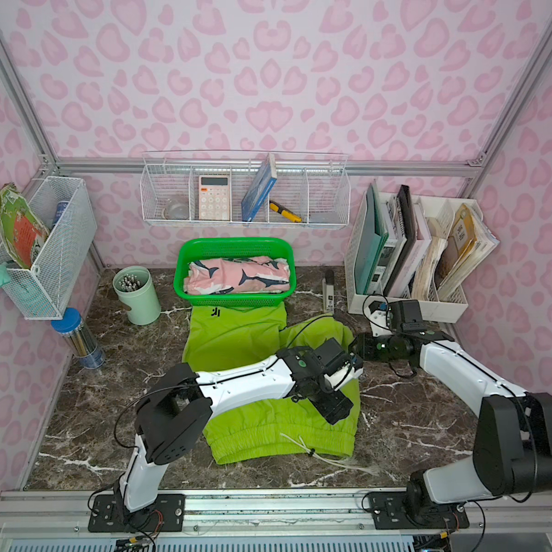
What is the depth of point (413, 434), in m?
0.858
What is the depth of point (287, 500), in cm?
77.1
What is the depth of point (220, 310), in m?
1.082
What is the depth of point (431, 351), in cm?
61.9
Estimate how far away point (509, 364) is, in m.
0.922
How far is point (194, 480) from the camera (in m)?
0.797
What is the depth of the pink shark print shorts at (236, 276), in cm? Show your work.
Actual size ≈ 10.6 cm
Edge pixels: (236, 258), (237, 293)
Apparent size = √((237 - 236)² + (293 - 258)²) = 35 px
Focal length ≈ 340 px
Depth = focal length × actual size / apparent size = 340 × 10.6 / 35 = 103.0 cm
